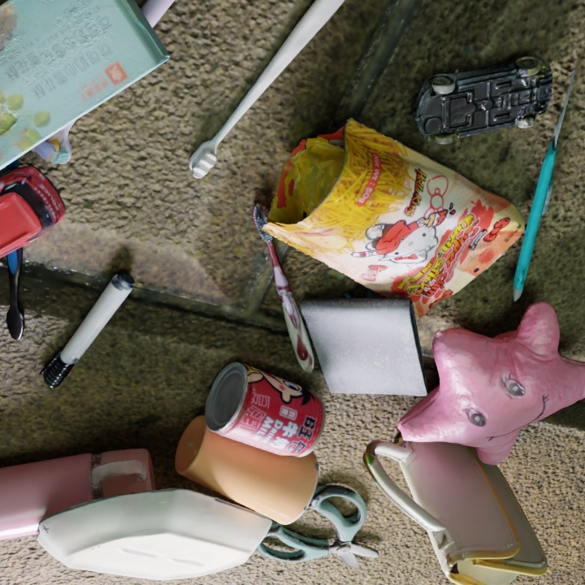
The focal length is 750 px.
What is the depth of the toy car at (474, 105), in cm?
54.6
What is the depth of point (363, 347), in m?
0.657
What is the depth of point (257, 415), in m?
0.646
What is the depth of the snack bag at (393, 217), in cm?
59.2
